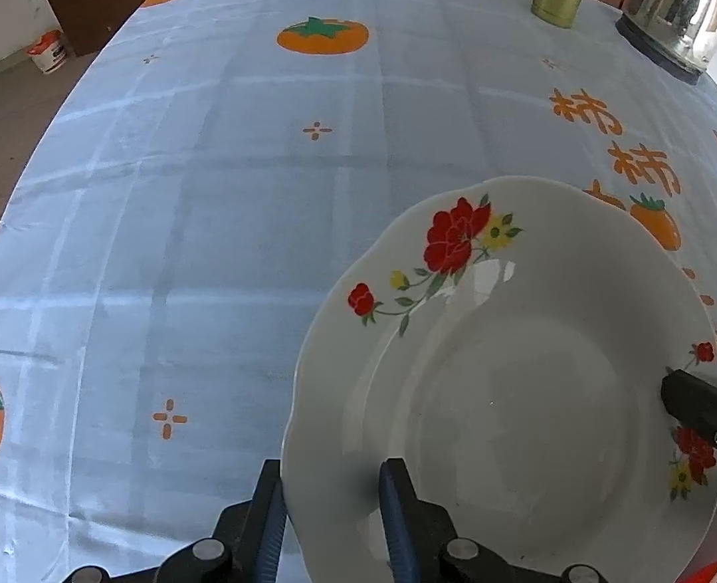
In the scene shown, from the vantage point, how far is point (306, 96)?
304 millimetres

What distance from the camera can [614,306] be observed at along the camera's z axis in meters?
0.137

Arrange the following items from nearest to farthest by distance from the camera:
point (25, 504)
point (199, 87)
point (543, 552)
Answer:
point (543, 552) → point (25, 504) → point (199, 87)

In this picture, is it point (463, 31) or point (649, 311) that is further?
point (463, 31)

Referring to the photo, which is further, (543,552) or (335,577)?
(543,552)

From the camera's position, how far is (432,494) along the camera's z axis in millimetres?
126

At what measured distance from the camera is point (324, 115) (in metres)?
0.293

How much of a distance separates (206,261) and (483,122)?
0.231 m

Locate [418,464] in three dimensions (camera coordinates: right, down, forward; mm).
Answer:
(21, 58, 128)

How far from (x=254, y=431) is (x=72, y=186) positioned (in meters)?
0.255

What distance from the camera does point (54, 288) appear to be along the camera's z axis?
0.228 meters

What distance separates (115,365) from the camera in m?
0.204

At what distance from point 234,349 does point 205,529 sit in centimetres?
9.7

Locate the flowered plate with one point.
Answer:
[513,413]

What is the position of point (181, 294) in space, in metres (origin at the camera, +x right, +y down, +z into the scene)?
(-0.104, -0.001, 0.225)

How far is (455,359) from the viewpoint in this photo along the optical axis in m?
0.138

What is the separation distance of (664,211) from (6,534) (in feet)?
1.792

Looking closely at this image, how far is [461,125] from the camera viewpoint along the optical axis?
0.292 meters
